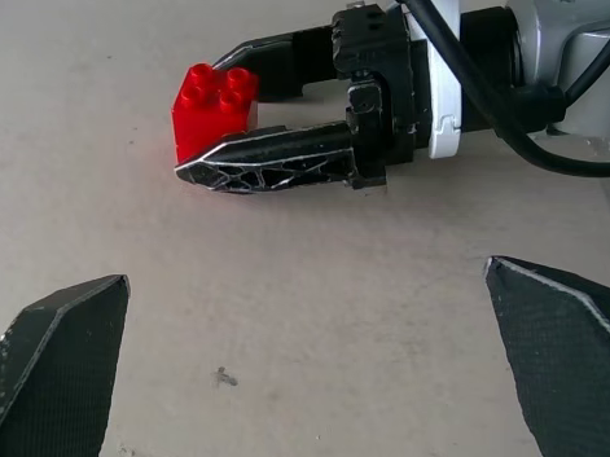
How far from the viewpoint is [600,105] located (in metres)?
0.20

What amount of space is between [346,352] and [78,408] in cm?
12.6

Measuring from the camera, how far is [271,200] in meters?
0.23

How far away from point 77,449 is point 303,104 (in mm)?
226

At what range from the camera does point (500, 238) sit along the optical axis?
0.22 meters

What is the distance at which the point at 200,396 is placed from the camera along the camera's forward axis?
17.2cm

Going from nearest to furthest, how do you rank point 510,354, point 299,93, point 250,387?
point 510,354 → point 250,387 → point 299,93

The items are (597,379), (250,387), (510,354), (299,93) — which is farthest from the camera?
(299,93)

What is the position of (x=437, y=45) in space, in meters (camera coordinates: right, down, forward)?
(0.039, -0.054, 0.159)

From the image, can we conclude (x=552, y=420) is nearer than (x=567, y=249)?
Yes

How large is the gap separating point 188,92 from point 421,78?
3.64 inches

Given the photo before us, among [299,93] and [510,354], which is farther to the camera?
[299,93]

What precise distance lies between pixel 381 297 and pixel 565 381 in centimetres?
12.6

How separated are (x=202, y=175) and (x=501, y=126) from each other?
0.12 metres

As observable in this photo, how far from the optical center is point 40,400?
0.203ft

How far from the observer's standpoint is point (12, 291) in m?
0.19

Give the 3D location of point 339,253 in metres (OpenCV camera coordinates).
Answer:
(0.014, 0.010, 0.215)

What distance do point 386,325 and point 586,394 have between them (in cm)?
12.4

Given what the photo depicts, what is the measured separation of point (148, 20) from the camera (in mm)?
323

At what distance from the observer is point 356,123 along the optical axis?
19.5cm

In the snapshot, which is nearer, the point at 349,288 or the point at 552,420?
the point at 552,420

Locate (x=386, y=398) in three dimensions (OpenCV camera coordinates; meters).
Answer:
(0.028, 0.059, 0.177)

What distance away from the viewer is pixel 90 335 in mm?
78
